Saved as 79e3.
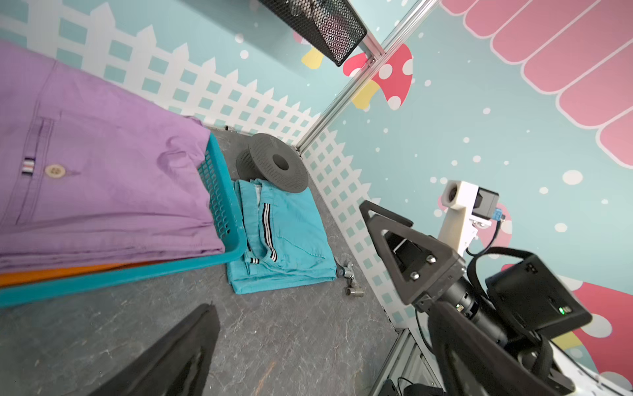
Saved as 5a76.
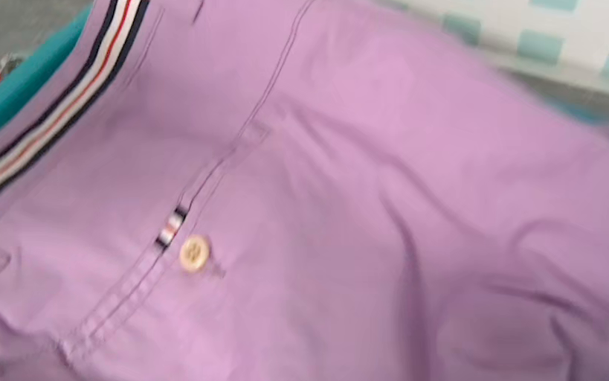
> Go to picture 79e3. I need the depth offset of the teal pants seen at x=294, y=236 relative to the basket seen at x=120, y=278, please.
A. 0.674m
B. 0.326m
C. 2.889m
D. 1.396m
B
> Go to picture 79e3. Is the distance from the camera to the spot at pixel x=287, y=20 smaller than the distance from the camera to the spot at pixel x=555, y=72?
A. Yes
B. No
A
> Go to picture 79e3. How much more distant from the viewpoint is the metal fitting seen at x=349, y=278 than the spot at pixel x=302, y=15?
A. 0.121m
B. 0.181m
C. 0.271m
C
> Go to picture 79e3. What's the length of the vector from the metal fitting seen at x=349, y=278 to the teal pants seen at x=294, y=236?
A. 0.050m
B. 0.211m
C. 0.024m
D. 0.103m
B
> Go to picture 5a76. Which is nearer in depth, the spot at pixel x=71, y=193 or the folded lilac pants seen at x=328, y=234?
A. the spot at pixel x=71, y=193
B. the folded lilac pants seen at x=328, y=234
B
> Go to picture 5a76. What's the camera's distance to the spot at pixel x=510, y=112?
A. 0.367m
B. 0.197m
B
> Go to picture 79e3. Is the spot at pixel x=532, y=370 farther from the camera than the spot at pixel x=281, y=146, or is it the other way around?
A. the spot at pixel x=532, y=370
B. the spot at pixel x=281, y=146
B
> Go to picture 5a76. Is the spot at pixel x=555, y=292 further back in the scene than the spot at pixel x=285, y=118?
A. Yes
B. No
B
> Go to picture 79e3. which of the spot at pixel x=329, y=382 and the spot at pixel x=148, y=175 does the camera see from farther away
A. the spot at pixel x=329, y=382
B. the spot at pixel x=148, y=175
A
